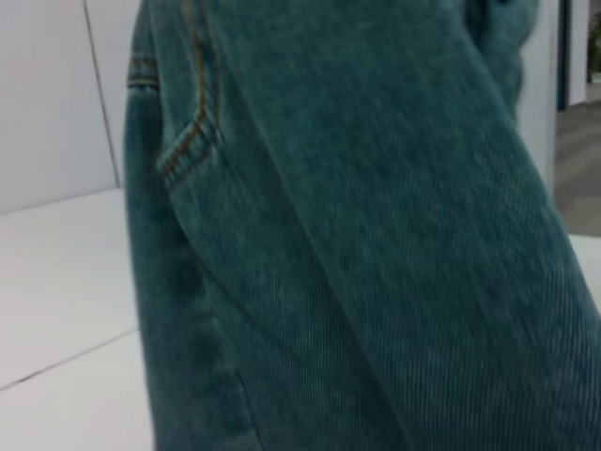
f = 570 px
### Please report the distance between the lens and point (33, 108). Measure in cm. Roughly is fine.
100 cm

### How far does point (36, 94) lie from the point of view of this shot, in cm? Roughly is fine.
100 cm

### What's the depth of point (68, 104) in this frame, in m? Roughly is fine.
1.05 m

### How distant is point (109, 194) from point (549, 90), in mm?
781 mm

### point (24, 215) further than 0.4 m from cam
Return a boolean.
true

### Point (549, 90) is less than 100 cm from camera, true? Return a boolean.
true

